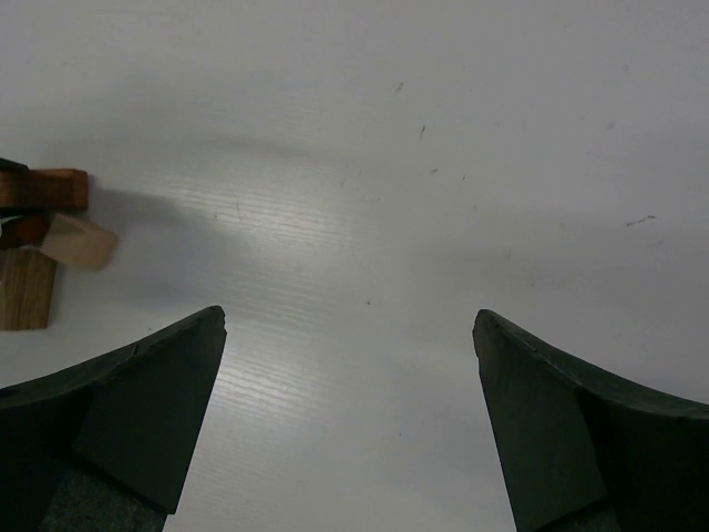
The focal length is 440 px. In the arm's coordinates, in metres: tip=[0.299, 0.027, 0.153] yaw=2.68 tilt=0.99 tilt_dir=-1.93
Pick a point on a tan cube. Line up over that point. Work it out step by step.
Tan cube: at (74, 241)
Where the gripper would land: (393, 314)
Error right in the image ≈ -0.225 m
Error up in the image ≈ 0.051 m
Image right, in the arm's axes = (cos(yaw), sin(yaw)) = (cos(2.68), sin(2.68)) = (-0.895, 0.445)
Image up, in the arm's axes = (-sin(yaw), cos(yaw)) = (-0.445, -0.895)
Move = error right * image right + error up * image up = -0.225 * (-0.895, 0.445) + 0.051 * (-0.445, -0.895) = (0.179, -0.146) m
Goal = tip + move = (0.299, 0.027) + (0.179, -0.146) = (0.478, -0.119) m
Length of the move = sqrt(0.179^2 + (-0.146)^2) = 0.231 m
Lined up already (within 0.02 m)? 0.231 >= 0.02, so no
